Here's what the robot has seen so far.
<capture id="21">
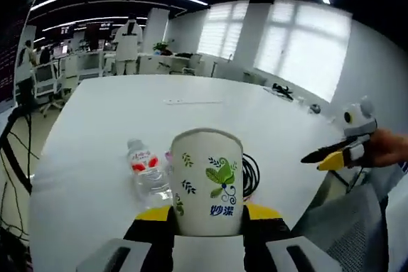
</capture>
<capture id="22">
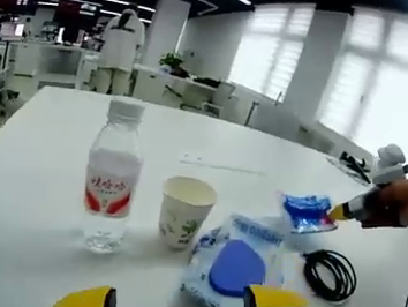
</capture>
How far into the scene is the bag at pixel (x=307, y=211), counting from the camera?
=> about 418 millimetres
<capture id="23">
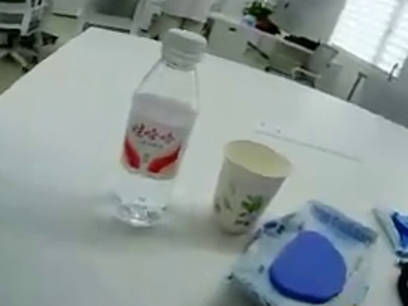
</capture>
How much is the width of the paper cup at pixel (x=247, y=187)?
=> about 55 millimetres
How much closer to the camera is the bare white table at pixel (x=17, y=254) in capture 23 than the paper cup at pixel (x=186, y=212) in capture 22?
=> 80 millimetres
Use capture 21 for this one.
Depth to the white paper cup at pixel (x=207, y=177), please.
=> about 101 millimetres
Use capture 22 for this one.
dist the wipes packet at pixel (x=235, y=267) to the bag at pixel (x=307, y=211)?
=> about 208 millimetres
